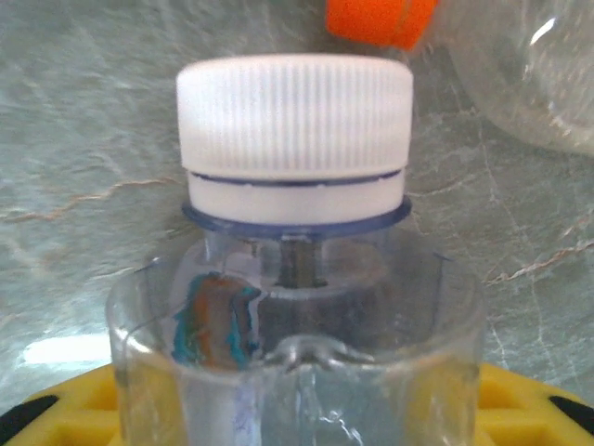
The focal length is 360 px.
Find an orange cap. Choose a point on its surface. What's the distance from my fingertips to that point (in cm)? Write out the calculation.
Where the fingertips would meet: pixel (302, 356), depth ≈ 9.3 cm
Orange cap: pixel (379, 18), depth ≈ 5.9 cm
Ahead = object depth - fingertip depth = 5.9 - 9.3 = -3.4 cm
Right of the fingertips ≈ 1.2 cm
Down from the fingertips ≈ -6.8 cm
Straight-line distance = √(ahead² + right² + down²) = √((-3.4)² + 1.2² + (-6.8)²) = 7.7 cm
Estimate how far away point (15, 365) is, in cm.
9.8
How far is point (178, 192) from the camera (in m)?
0.090
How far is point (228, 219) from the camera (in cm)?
8.1
